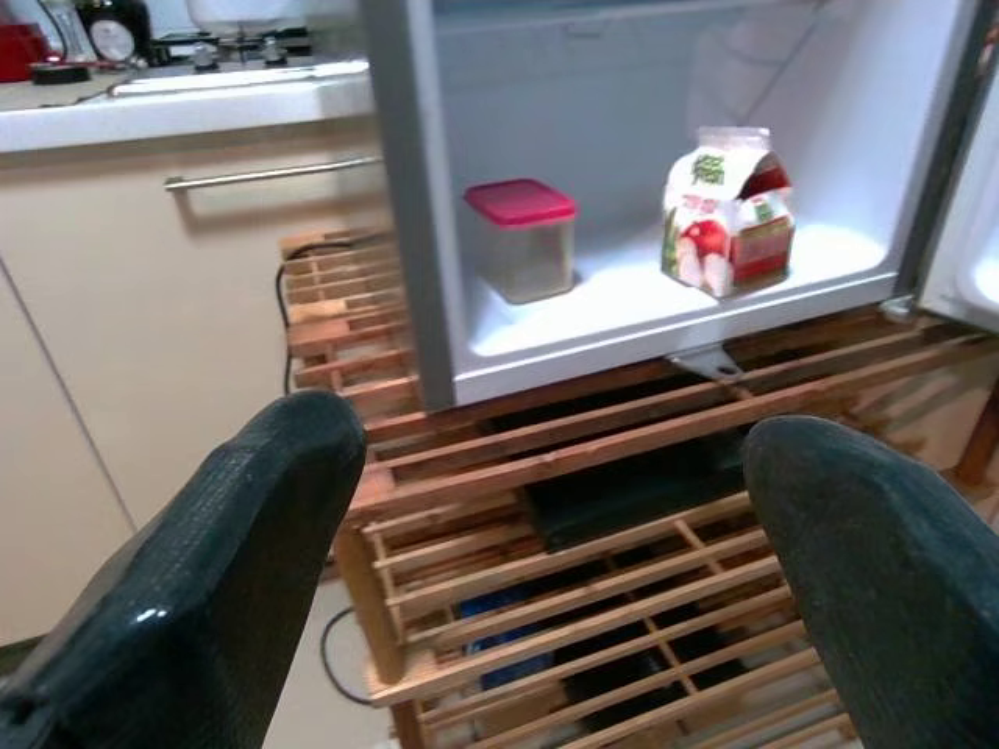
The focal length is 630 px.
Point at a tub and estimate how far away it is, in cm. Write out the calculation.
Location: (520, 239)
Endpoints: (474, 249), (573, 232)
Size in the image = sqrt((573 - 474)^2 + (249 - 232)^2) = 100 px
Physical size ≈ 7.4 cm
Depth = focal length * physical size / size in the image = 630 * 7.4 / 100 = 46.6 cm
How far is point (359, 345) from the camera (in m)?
0.508
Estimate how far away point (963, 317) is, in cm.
41.3
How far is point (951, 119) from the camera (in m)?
0.420
